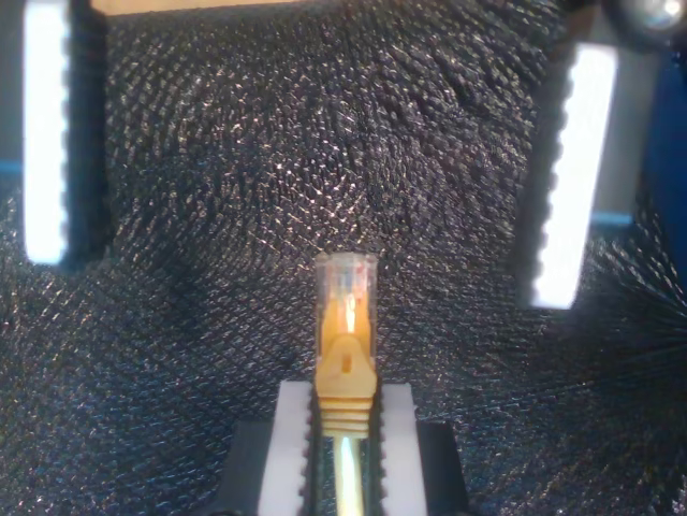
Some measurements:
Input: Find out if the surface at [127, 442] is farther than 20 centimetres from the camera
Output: Yep.
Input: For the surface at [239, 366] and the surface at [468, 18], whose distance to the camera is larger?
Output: surface at [468, 18]
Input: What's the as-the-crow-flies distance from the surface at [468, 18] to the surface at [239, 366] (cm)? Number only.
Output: 32.6
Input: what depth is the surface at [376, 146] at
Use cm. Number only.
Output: 49.0
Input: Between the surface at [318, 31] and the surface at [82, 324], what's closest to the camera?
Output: surface at [82, 324]
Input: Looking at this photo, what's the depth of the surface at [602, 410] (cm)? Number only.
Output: 43.5
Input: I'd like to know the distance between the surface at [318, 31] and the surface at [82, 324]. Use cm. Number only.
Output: 28.1
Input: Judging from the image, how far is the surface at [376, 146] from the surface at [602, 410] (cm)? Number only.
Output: 24.2
